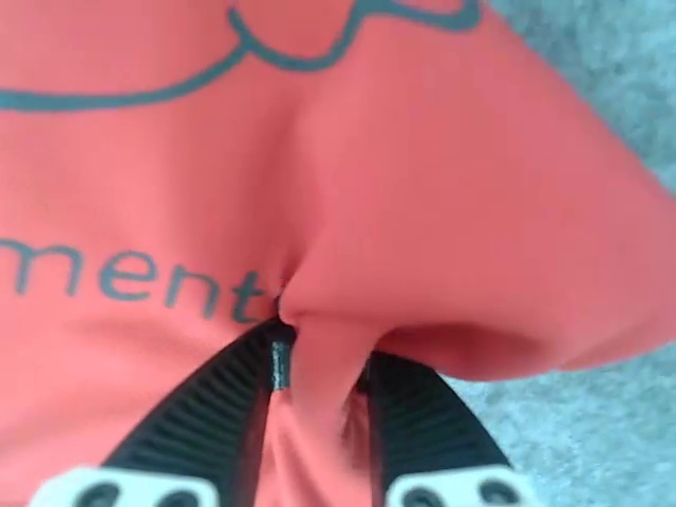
Input: Pixel x=339, y=389 is how far from pixel x=394, y=393?
[A] 0.9 cm
[B] 1.9 cm
Output: B
Input: Quick one: depth of pixel x=380, y=449?
[A] 40.9 cm
[B] 18.8 cm
[C] 89.0 cm
[D] 8.7 cm
Output: D
Input: What distance separates pixel x=594, y=23 from the camera?
[A] 1.1 cm
[B] 2.2 cm
[C] 4.3 cm
[D] 8.2 cm
Output: D
Input: Estimate the real-world distance between pixel x=208, y=381 and pixel x=654, y=163.
[A] 10.0 cm
[B] 2.1 cm
[C] 4.6 cm
[D] 22.0 cm
Output: A
Input: What's the camera's distance to pixel x=654, y=163?
[A] 6.5 cm
[B] 9.5 cm
Output: B
Input: Along the viewing direction, how far away is pixel x=208, y=381?
[A] 19.9 cm
[B] 10.0 cm
Output: B
Input: camera to pixel x=520, y=32 distance pls
[A] 8.5 cm
[B] 15.4 cm
Output: A
Input: What's the camera depth reading for pixel x=394, y=393?
[A] 10.1 cm
[B] 19.7 cm
Output: A
